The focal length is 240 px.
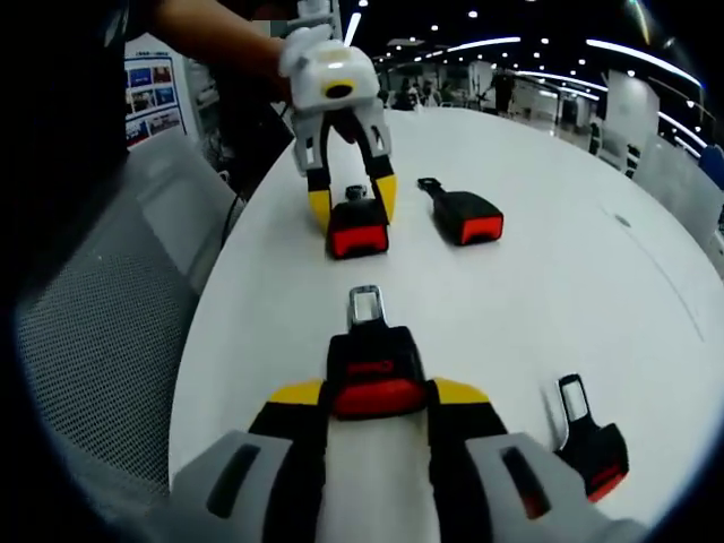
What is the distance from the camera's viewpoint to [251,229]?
27.9 centimetres

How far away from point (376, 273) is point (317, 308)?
55 millimetres

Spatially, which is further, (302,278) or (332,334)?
(302,278)

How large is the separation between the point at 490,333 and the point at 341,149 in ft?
1.73

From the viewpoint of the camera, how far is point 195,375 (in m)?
0.14

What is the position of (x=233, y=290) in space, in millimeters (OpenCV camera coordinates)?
(-129, 11, 199)

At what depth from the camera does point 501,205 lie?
25.5 cm

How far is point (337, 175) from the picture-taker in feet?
1.21

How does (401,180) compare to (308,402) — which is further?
(401,180)

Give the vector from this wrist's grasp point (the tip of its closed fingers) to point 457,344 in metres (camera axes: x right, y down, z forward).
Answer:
(0.050, -0.021, 0.014)

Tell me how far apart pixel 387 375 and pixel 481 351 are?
2.56 inches

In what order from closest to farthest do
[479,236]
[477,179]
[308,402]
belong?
[308,402], [479,236], [477,179]

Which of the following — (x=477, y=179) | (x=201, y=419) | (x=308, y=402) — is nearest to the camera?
(x=308, y=402)

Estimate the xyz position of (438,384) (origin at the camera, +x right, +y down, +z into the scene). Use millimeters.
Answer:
(32, 50, 102)

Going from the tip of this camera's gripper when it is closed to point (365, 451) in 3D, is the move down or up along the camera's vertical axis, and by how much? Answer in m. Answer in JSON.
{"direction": "down", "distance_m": 0.027}

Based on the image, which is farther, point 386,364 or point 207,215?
point 207,215

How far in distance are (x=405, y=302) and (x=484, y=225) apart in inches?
3.93

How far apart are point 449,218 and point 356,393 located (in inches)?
6.58

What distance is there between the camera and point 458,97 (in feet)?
13.09

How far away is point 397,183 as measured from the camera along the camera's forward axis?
317 mm

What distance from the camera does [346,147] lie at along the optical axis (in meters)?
0.52

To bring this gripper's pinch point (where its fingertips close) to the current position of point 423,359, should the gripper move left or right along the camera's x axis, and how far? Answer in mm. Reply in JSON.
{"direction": "right", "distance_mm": 28}

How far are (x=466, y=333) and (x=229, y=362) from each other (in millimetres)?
167

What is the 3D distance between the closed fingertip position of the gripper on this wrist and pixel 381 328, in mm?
35

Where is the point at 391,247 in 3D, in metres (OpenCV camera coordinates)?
(0.019, -0.028, 0.215)

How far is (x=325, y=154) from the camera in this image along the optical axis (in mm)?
212

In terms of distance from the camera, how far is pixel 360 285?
18.5 cm
